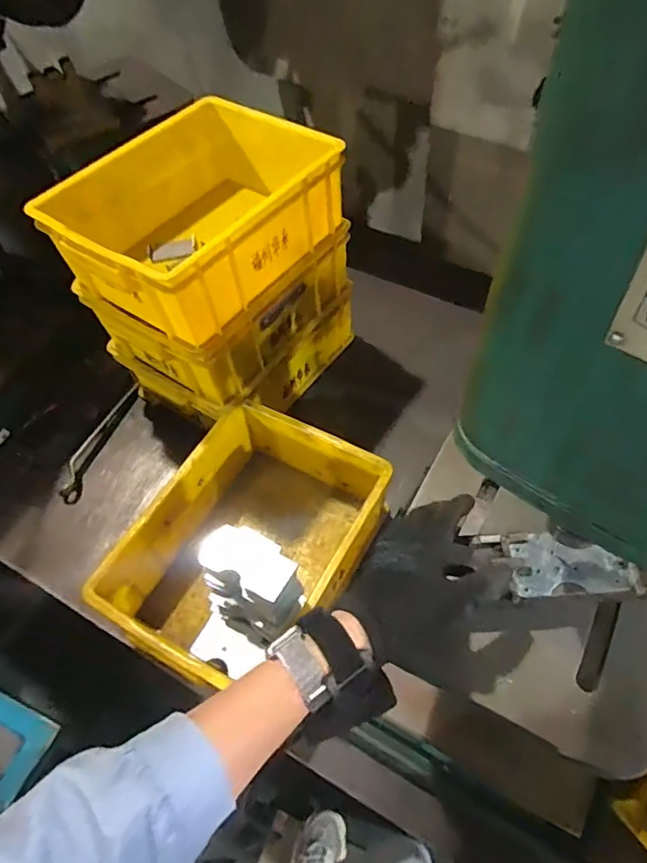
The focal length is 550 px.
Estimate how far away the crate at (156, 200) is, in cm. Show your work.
Endpoints: (76, 293), (329, 136)
Physical span ≈ 41.1 cm
Span in pixels = √((329 - 76)² + (293 - 136)²) = 298 px
Distance = focal length · physical span / span in pixels = 550 · 41.1 / 298 = 75.9 cm
